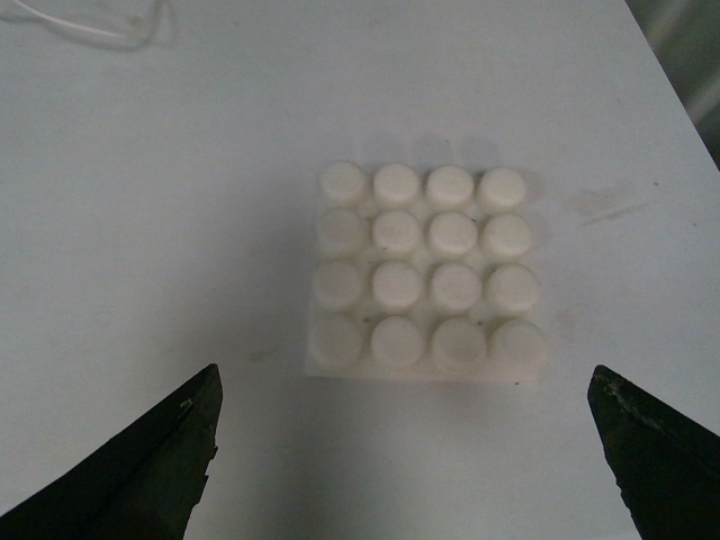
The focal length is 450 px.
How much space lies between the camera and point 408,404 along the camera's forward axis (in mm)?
237

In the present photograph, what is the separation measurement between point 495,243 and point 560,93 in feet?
0.46

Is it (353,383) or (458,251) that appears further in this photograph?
(458,251)

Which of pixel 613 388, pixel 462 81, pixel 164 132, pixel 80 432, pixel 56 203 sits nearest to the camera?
pixel 613 388

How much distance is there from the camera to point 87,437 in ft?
0.74

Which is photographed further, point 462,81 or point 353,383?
point 462,81

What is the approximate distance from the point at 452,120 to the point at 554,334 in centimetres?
15.6

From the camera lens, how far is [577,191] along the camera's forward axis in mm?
286

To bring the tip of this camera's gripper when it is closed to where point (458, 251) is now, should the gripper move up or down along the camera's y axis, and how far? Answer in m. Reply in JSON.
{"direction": "up", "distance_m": 0.037}

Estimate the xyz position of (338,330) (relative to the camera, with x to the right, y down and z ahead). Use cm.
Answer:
(-1.2, 3.0, 24.6)

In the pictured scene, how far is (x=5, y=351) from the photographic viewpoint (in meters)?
0.24

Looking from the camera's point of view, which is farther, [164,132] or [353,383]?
[164,132]

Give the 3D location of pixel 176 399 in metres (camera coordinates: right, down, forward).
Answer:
(-0.035, 0.024, 0.084)

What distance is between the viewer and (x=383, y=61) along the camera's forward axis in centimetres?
32.2

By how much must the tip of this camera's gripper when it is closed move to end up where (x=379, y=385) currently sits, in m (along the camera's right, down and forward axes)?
(0.002, 0.036, 0.140)

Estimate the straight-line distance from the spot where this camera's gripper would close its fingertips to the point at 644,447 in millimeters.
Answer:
49

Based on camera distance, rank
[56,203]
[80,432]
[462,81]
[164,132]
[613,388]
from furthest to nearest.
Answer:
[462,81] > [164,132] > [56,203] > [80,432] > [613,388]

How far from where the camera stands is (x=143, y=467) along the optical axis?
0.226ft

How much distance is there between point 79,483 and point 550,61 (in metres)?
0.37

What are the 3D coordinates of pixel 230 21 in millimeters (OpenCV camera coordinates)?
(-97, -190, 332)

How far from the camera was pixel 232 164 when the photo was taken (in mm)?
287

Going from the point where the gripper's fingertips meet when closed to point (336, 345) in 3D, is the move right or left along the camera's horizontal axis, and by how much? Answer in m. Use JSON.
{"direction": "left", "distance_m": 0.021}

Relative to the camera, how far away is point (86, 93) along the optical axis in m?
0.30

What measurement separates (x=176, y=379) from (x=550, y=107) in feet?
0.98

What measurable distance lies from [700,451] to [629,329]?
8.13 inches

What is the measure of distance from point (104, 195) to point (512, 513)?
0.963 feet

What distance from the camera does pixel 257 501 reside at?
0.22 m
